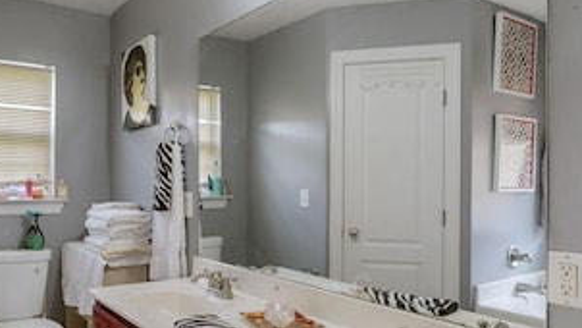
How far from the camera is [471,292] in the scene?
138 cm

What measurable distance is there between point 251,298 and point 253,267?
0.13 m

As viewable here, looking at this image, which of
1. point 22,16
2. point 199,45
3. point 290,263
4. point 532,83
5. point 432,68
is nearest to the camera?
point 532,83

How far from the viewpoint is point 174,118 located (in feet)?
7.94

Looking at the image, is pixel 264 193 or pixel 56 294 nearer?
pixel 264 193

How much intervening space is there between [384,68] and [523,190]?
54 centimetres

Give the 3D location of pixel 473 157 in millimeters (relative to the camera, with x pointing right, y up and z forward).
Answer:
(448, 14, 1413)

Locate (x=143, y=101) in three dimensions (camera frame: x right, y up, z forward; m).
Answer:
(-0.87, 0.37, 2.63)

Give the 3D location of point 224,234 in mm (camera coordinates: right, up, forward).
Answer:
(-319, -320, 2122)

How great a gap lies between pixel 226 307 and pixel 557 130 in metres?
1.18

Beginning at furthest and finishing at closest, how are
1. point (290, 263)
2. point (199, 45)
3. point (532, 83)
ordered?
point (199, 45) > point (290, 263) > point (532, 83)

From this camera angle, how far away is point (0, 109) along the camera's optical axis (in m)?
2.64

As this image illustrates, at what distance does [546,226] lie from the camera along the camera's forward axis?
1228 millimetres

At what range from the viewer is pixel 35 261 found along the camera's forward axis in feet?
8.15

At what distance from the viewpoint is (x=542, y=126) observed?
4.09 ft

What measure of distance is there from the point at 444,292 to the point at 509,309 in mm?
158

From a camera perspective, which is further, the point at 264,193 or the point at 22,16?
the point at 22,16

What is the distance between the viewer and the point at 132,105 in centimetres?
276

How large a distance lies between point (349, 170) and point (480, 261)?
1.52 ft

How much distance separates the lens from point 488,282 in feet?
4.47

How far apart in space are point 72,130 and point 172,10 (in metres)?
1.11

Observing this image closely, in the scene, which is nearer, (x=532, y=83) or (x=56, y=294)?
(x=532, y=83)

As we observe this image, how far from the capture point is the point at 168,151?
7.62 ft
